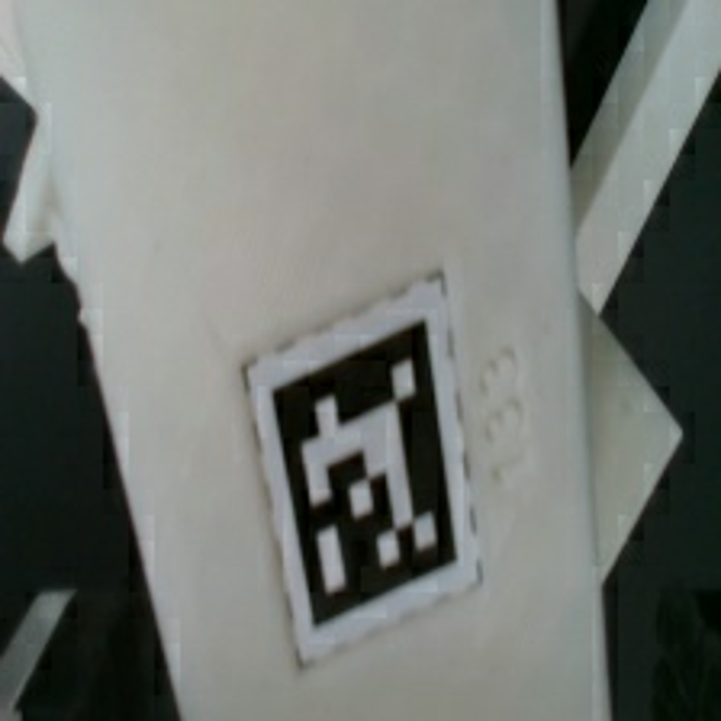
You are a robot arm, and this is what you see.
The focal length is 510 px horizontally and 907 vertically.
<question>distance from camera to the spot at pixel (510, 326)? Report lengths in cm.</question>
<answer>6.2</answer>
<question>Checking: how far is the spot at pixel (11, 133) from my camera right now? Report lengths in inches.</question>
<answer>8.4</answer>
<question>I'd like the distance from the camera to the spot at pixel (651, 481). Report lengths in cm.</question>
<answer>10.4</answer>
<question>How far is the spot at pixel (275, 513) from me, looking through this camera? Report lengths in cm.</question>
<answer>5.5</answer>
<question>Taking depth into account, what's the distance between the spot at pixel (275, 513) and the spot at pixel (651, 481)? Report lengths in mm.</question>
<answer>84</answer>
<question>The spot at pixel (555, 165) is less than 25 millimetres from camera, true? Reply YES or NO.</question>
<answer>NO</answer>
